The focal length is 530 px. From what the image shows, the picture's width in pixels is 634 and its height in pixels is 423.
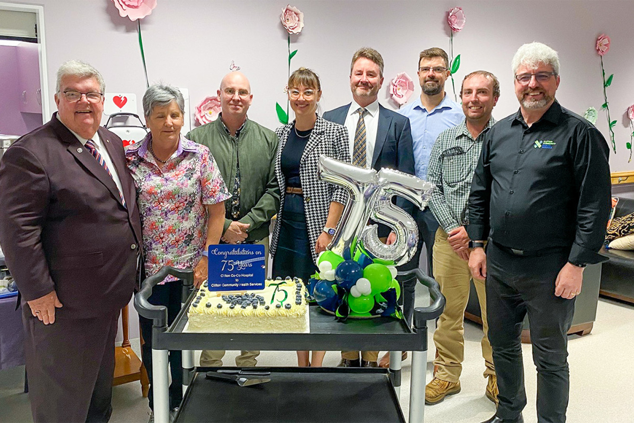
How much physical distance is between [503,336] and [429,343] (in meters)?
1.25

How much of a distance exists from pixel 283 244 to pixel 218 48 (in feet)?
5.29

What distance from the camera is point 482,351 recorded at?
2.74 meters

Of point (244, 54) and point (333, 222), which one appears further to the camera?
point (244, 54)

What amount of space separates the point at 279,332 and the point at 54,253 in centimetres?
93

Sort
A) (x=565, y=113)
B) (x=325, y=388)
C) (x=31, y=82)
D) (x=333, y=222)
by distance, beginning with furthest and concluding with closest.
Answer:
(x=31, y=82), (x=333, y=222), (x=565, y=113), (x=325, y=388)

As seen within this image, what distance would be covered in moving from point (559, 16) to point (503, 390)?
3990 millimetres

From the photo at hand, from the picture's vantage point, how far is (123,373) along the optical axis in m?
2.71

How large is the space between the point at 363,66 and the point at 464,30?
2130mm

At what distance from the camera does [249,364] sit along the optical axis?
112 inches

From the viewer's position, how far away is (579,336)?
3.68 m

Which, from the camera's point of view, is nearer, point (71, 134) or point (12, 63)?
point (71, 134)

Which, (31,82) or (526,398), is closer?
(526,398)

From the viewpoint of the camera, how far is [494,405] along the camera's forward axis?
2.68 meters

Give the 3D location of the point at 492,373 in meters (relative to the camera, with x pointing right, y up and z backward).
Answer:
(0.90, -0.83, -2.72)

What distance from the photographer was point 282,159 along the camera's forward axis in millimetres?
2494

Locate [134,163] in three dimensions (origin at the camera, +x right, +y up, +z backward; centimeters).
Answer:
(-73, 19, -211)

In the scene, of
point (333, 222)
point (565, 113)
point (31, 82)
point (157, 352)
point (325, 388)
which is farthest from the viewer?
point (31, 82)

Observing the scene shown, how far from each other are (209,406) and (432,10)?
145 inches

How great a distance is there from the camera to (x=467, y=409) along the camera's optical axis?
104 inches

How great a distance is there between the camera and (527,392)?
9.25 ft

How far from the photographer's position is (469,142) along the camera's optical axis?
2.54 meters

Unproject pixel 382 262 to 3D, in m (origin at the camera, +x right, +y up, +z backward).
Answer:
(0.19, -0.15, -1.55)
